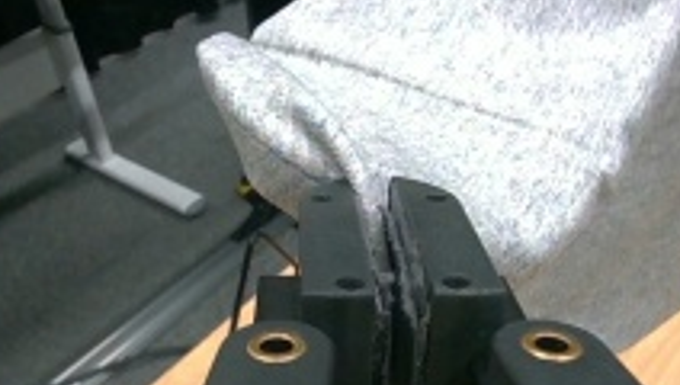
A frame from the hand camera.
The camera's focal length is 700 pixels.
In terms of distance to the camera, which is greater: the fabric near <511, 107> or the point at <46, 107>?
point at <46, 107>
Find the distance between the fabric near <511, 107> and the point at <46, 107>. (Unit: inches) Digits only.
87.2
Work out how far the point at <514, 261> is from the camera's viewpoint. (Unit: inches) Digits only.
6.0
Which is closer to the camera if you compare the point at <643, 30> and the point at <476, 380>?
point at <476, 380>
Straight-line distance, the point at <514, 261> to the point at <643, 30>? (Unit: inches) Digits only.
3.6
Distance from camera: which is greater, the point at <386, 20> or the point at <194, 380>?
point at <194, 380>
